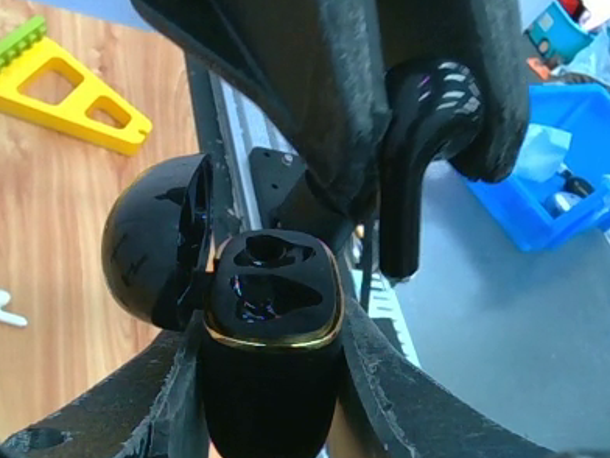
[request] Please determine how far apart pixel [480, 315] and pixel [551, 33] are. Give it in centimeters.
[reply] 344.8cm
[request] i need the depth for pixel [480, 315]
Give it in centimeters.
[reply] 63.6cm
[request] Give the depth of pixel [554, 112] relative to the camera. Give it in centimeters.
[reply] 82.8cm
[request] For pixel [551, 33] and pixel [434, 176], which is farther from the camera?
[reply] Pixel [551, 33]
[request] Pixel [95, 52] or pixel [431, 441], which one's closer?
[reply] Pixel [431, 441]
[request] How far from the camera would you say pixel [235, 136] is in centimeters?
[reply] 63.9cm
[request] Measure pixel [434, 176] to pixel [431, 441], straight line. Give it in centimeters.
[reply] 69.4cm
